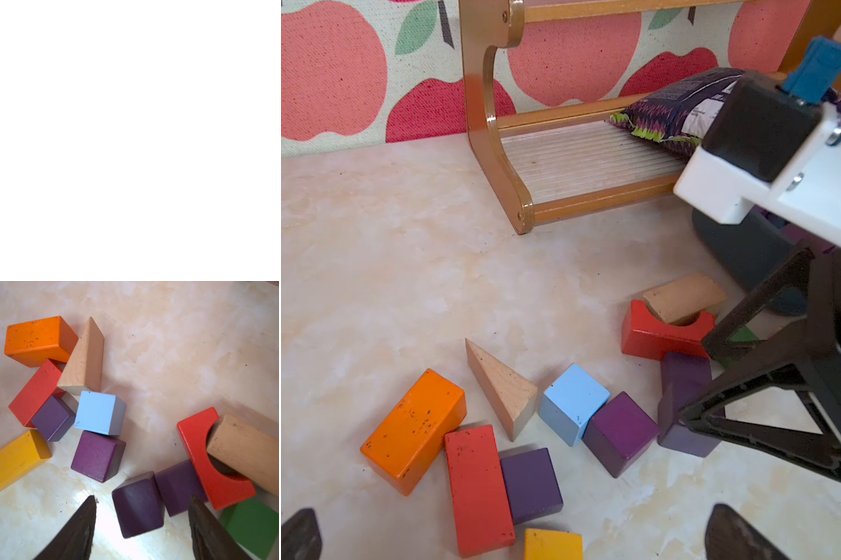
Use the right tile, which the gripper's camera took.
By how much should the gripper move forward to bring its tips level with the red bar at (x=478, y=490)? (Unit: centimetres)
=> 8.1
Operator question: is the red bar at (x=478, y=490) to the gripper's left in this view?
=> Yes
Please check if the fingers are aligned to the purple cube at (x=529, y=485) within 4 cm.
=> No
What forward advance puts the fingertips level with the purple cube at (x=529, y=485)? (Unit: centimetres)
=> 8.4
